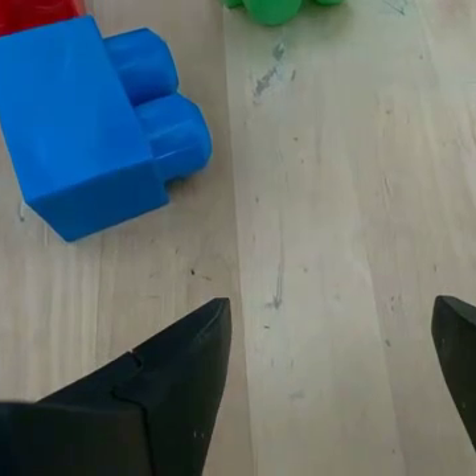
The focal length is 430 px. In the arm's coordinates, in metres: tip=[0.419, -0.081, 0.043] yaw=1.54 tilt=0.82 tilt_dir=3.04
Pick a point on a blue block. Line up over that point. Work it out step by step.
Blue block: pixel (97, 126)
Spot straight below the gripper: (310, 346)
Gap right in the image ≈ -0.070 m
Gap up in the image ≈ 0.057 m
Image right, in the arm's axes = (cos(yaw), sin(yaw)) = (cos(1.54), sin(1.54)) = (0.031, 1.000)
Image up, in the arm's axes = (-sin(yaw), cos(yaw)) = (-1.000, 0.031)
Move = gap right × image right + gap up × image up = -0.070 × (0.031, 1.000) + 0.057 × (-1.000, 0.031) = (-0.059, -0.068) m
Goal = tip + move = (0.419, -0.081) + (-0.059, -0.068) = (0.360, -0.149) m
Length of the move = √((-0.059)² + (-0.068)²) = 0.090 m
Lined up to begin with (within 0.02 m)? 0.090 ≥ 0.02, so no
